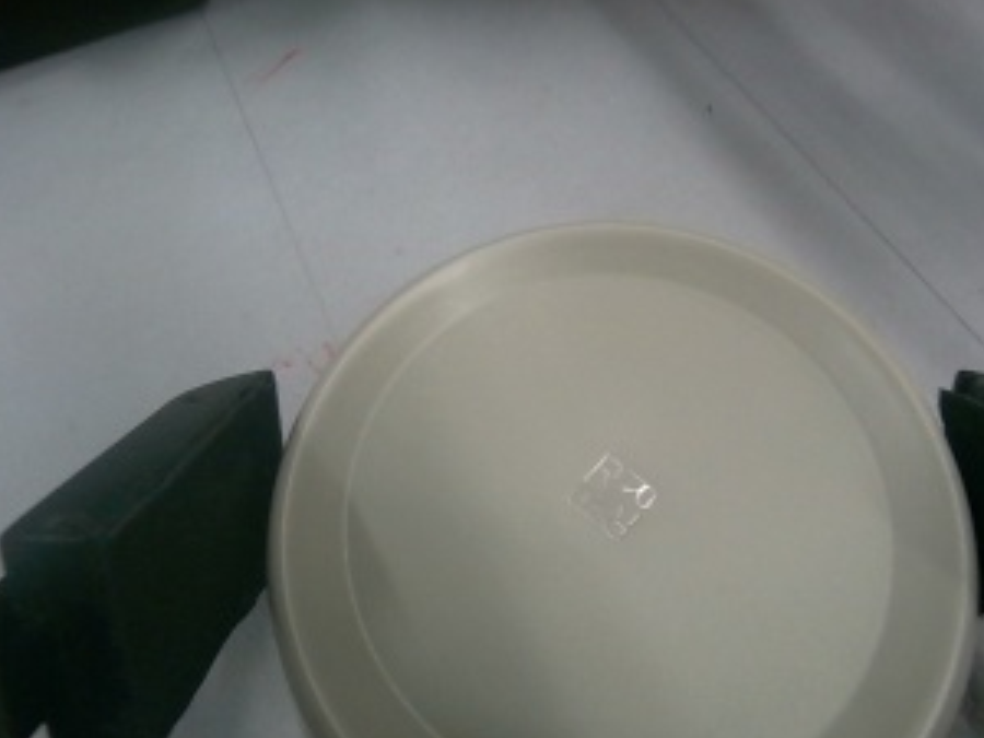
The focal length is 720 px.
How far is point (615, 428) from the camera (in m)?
0.09
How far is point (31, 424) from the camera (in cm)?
11.0
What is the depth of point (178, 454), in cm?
6.9
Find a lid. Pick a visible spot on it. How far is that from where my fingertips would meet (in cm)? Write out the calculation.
Where the fingertips would meet: pixel (599, 401), depth ≈ 11.2 cm
Lid: pixel (621, 510), depth ≈ 8.2 cm
Forward = object depth - fingertip depth = 8.2 - 11.2 = -3.0 cm
Right of the fingertips ≈ 0.0 cm
Down from the fingertips ≈ 1.1 cm
Total distance = √(forward² + right² + down²) = √((-3.0)² + 0.0² + 1.1²) = 3.2 cm
